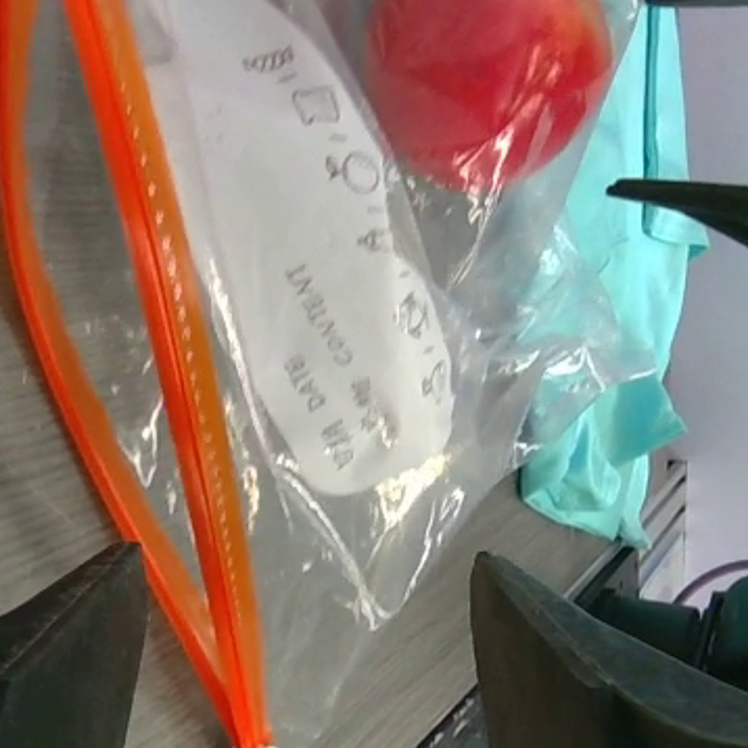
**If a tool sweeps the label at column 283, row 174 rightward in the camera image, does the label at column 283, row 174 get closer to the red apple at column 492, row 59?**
Yes.

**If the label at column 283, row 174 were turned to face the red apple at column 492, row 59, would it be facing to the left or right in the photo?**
Right.

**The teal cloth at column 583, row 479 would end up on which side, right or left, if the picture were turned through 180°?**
Left.

